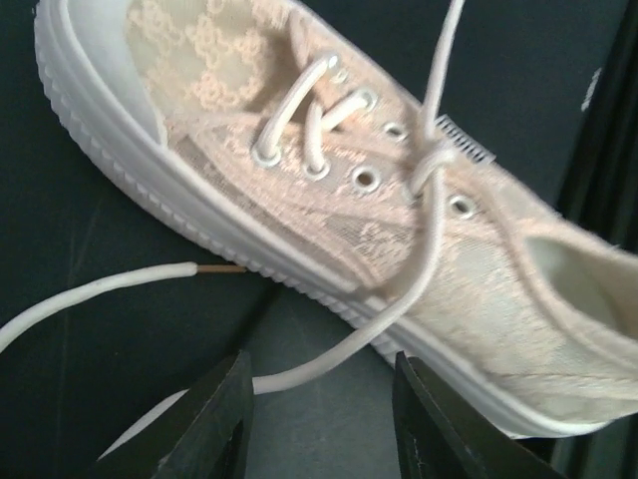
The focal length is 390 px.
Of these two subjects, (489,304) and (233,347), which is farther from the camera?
(233,347)

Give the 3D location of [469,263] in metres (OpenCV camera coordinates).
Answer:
(0.043, 0.006, 0.112)

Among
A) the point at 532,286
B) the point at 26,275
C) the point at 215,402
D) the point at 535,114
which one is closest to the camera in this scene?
the point at 215,402

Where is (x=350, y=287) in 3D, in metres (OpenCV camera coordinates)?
(0.009, 0.014, 0.121)

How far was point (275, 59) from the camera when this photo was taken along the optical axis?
142mm

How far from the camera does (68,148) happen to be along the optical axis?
0.148m

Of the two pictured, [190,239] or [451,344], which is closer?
[451,344]

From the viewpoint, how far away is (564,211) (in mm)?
224

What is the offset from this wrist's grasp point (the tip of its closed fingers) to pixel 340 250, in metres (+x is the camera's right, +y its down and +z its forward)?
(0.005, -0.031, 0.018)

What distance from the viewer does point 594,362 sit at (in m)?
0.110

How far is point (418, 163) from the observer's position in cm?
12.0

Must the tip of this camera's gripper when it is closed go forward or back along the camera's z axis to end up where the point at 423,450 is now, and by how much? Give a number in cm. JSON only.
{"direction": "back", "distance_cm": 2.6}

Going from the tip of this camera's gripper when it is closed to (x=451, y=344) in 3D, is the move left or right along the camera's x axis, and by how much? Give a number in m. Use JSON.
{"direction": "right", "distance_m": 0.040}

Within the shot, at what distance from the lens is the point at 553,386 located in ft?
0.377

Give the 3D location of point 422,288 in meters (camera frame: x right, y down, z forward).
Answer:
(0.029, 0.013, 0.111)

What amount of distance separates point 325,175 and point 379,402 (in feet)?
0.322

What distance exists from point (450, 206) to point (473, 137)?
0.117 metres

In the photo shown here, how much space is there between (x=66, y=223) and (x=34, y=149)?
0.031 meters

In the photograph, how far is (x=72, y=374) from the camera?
0.424 ft

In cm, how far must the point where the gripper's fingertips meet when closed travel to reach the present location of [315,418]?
6.5

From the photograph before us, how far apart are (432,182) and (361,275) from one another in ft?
0.113

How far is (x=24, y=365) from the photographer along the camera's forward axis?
0.126 meters

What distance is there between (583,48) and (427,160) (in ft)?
0.807

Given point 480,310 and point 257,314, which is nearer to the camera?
point 480,310

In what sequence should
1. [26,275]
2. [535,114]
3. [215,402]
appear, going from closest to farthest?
[215,402]
[26,275]
[535,114]

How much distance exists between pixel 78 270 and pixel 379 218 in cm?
10.7

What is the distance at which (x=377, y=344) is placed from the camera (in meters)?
0.157
